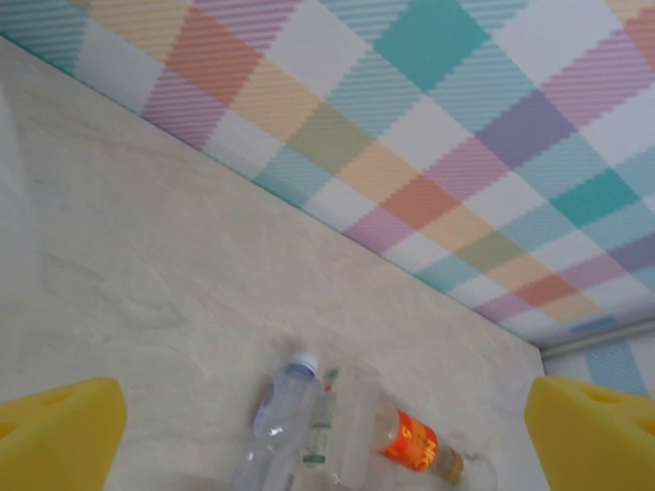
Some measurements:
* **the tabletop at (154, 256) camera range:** 0.448 metres
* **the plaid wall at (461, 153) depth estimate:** 0.537 metres
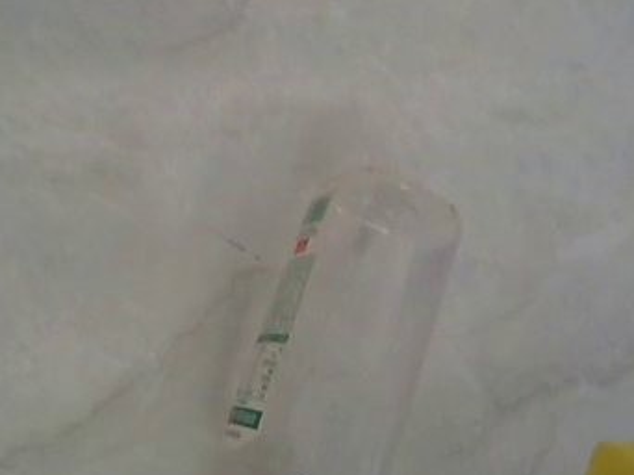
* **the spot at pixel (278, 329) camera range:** 0.289 metres
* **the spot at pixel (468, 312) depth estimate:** 0.390 metres
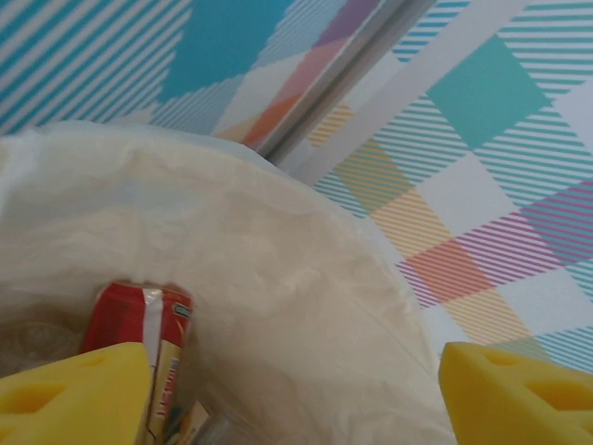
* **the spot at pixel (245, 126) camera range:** 0.392 metres
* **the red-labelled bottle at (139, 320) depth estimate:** 0.243 metres
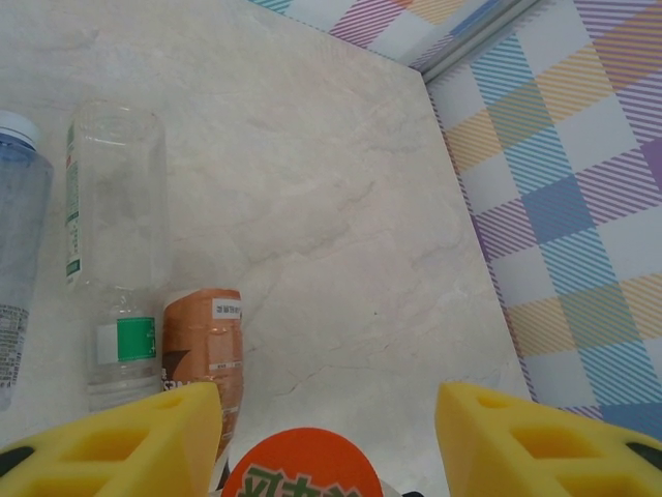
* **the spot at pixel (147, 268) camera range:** 0.269 metres
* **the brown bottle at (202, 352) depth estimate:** 0.271 metres
